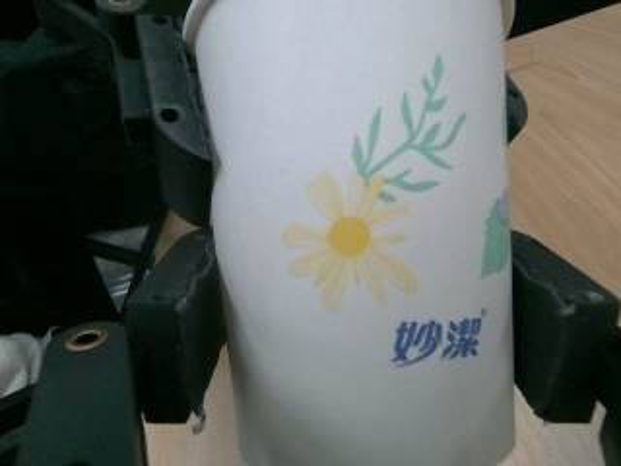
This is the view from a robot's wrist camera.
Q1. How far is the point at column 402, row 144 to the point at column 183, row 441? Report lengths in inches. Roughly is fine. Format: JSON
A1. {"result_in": 9}

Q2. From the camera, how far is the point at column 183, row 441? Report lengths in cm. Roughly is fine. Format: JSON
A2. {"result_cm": 23}

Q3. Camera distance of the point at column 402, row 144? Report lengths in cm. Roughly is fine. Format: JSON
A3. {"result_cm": 6}

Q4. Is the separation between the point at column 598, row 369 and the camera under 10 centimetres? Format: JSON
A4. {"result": true}

